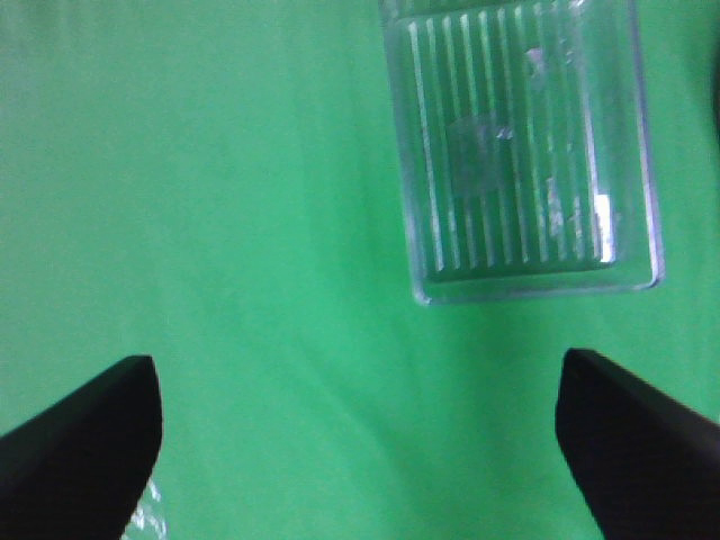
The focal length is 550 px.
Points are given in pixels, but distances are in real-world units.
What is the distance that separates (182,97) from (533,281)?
259mm

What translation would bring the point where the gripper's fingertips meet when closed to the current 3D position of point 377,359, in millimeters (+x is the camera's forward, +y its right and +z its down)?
(248, 13, 44)

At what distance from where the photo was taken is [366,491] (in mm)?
376

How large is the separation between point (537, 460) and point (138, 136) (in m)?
0.34

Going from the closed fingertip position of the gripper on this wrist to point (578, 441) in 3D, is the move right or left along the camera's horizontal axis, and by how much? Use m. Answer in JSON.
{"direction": "right", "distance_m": 0.044}

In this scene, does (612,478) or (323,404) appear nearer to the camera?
(612,478)

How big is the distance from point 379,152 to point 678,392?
0.791ft

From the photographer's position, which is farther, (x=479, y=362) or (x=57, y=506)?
(x=479, y=362)

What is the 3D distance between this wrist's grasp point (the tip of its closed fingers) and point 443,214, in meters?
0.25

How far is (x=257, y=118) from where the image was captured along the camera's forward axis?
366 mm

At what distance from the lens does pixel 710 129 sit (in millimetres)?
339

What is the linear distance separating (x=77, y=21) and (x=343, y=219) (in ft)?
0.73

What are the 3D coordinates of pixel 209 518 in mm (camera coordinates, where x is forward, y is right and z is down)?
(389, -103, 189)

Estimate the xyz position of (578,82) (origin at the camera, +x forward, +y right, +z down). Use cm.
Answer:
(34.3, 13.6, -10.0)

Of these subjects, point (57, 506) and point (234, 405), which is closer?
point (57, 506)

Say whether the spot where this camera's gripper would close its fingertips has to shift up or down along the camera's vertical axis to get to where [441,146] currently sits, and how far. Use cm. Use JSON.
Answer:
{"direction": "up", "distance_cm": 9.5}

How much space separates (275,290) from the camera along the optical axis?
14.68 inches

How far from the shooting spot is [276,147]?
0.37m

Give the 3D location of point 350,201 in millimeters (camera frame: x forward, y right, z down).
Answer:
(364, -5, -28)

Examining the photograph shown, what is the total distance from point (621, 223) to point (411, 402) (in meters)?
0.17

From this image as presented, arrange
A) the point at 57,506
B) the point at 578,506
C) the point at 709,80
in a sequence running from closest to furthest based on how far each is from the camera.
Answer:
the point at 57,506 < the point at 709,80 < the point at 578,506

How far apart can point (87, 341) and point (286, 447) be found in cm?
15.6

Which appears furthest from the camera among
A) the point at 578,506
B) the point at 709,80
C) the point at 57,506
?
the point at 578,506

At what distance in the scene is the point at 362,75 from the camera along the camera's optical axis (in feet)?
1.17

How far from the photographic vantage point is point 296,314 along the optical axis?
0.37 m

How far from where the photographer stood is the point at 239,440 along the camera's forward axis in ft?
1.25

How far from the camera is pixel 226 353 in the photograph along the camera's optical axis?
1.244 feet
